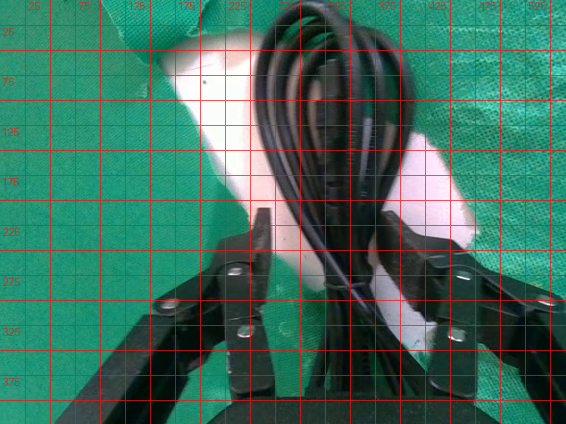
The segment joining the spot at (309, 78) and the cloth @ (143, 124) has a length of 0.10 metres.
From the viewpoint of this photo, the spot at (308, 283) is 0.19 metres away.
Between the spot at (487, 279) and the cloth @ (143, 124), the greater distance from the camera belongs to the cloth @ (143, 124).
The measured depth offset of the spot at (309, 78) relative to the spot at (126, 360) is 0.07 metres.
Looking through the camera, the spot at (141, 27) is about 0.17 metres away.
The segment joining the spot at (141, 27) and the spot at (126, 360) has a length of 0.14 metres.
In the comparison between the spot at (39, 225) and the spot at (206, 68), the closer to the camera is the spot at (206, 68).
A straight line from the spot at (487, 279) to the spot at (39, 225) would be 0.27 metres long.
